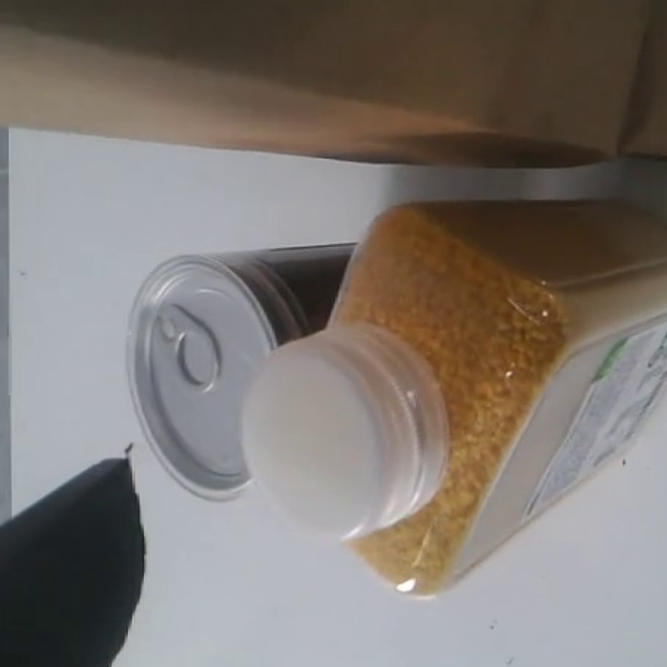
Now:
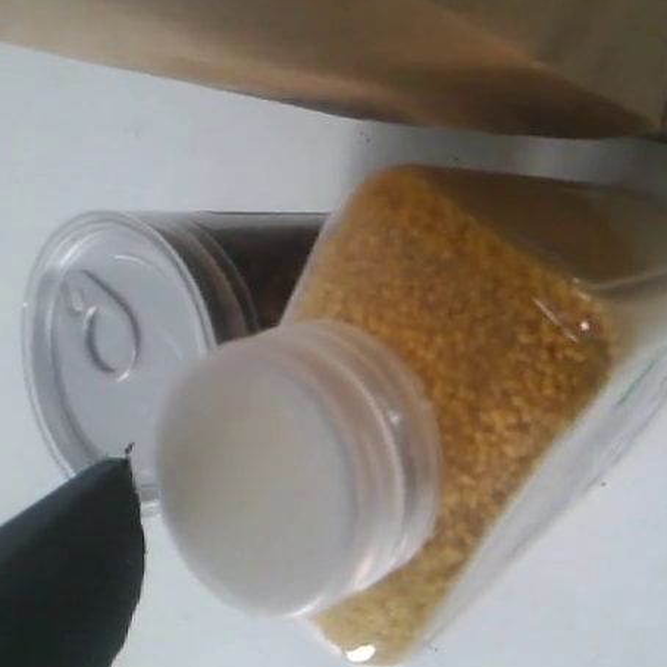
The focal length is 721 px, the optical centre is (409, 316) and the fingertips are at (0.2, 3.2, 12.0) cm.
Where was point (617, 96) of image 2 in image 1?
[564, 136]
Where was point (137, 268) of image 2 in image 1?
[215, 298]
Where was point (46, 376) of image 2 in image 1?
[147, 390]
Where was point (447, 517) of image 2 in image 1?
[460, 469]
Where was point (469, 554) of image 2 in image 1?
[479, 496]
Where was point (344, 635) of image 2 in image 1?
[393, 571]
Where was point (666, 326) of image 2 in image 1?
[621, 313]
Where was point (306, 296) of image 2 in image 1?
[343, 307]
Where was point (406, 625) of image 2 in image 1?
[437, 557]
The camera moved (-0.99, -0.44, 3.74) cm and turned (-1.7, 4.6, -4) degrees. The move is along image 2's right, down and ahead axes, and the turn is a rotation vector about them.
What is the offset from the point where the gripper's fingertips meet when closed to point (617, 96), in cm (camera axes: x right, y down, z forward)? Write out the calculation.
In image 1: (564, 136)
Lens distortion: small
Without the rotation = (564, 136) rotated by (1.7, -4.6, 4) degrees = (518, 125)
Disparity in x = 518 − 617 = -99 px
Pixels from centre = 518 − 409 = 109 px
Depth = (focal length × move right − pixels from centre × move ahead) ÷ disparity = (721 × (-0.99) − 109 × 3.74) ÷ (-99) = (-713.79 − 407.66) ÷ (-99) = -1121.45 ÷ (-99) = 11.3 cm
Right of the camera = (x − centre x) × depth ÷ focal length = (617 − 409) × 11.3 ÷ 721 = 3.3 cm
Down from the camera = (y − centre y) × depth ÷ focal length = (96 − 316) × 11.3 ÷ 721 = -3.4 cm
From the fingertips = (right, down, depth) − fingertips = (3.3, -3.4, 11.3) − (0.2, 3.2, 12.0) = (3.1, -6.6, -0.7) cm
Between the fingers? no
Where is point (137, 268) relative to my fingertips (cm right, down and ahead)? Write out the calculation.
In image 1: (215, 298)
Lens distortion: small, but the parallax is too slight for a reliable depth
Estimated depth ≈ 16.9 cm
Right of the camera = (x − centre x) × depth ÷ focal length = (137 − 409) × 16.9 ÷ 721 = -6.4 cm
Down from the camera = (y − centre y) × depth ÷ focal length = (268 − 316) × 16.9 ÷ 721 = -1.1 cm
From the fingertips = (right, down, depth) − fingertips = (-6.4, -1.1, 16.9) − (0.2, 3.2, 12.0) = (-6.6, -4.3, 4.9) cm
Between the fingers? no
